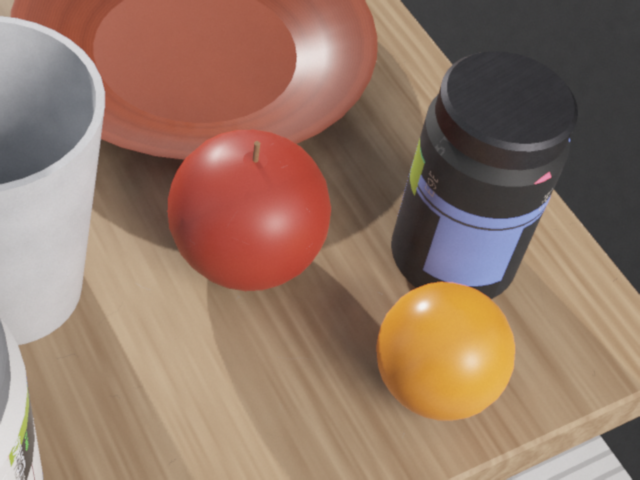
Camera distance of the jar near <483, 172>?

43.2 cm

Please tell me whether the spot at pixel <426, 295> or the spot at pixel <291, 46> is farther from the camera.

the spot at pixel <291, 46>

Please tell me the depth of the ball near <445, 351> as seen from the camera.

42.5 cm

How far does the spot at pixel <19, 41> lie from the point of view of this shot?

42.2 cm

